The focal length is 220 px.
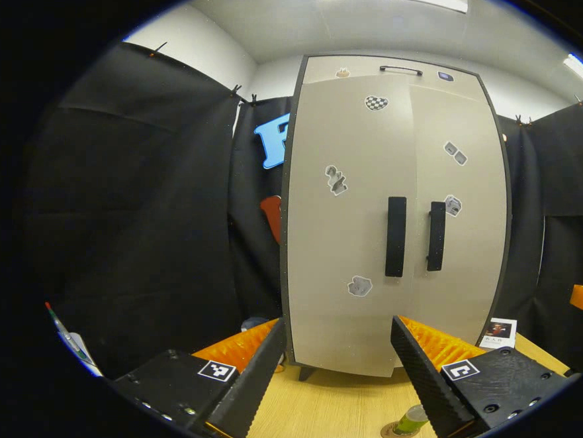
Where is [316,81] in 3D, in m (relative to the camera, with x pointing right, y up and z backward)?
(0.036, 0.375, -0.406)

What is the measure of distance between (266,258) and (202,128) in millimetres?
781

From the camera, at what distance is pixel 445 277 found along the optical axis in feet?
0.985

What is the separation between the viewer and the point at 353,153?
0.342 meters

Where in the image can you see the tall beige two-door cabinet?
(393, 211)

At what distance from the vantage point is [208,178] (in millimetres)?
900

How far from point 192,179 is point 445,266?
3.029 ft

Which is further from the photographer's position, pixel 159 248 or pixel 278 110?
pixel 278 110

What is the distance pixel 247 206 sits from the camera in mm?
1056

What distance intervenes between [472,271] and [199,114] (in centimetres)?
110.8

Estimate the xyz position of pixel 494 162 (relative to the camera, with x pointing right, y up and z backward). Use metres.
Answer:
(0.390, 0.141, -0.259)

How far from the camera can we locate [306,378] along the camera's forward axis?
492 mm

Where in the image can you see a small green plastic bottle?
(409,420)

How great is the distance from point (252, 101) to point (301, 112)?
33.28 inches

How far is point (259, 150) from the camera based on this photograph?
3.433 feet

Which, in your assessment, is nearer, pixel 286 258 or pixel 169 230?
pixel 286 258

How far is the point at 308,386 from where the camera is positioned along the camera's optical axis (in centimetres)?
44.7

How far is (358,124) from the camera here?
334 mm

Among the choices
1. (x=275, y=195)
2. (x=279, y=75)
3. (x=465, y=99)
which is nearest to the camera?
(x=465, y=99)
